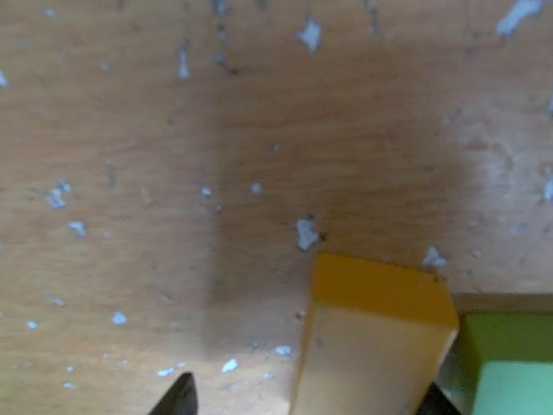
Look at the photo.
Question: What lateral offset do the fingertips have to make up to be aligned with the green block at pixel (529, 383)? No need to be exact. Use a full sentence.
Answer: The left-right offset of the green block at pixel (529, 383) with respect to the end effector is 0.05m right.

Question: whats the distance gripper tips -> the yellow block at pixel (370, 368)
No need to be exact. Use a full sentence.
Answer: From the end effector fingertips to the yellow block at pixel (370, 368) it is 0.03m.

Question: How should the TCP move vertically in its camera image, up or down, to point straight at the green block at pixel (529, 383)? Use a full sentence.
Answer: In the wrist camera image, pointing straight at the green block at pixel (529, 383) requires the gripper to move up.

